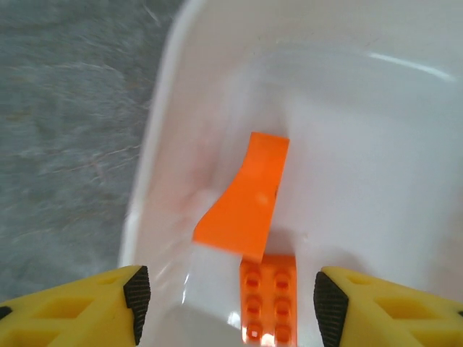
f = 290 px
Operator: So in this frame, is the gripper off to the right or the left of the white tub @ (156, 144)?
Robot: right
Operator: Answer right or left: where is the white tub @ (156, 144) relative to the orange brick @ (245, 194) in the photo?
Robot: left
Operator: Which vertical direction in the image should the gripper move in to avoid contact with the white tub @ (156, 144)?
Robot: down
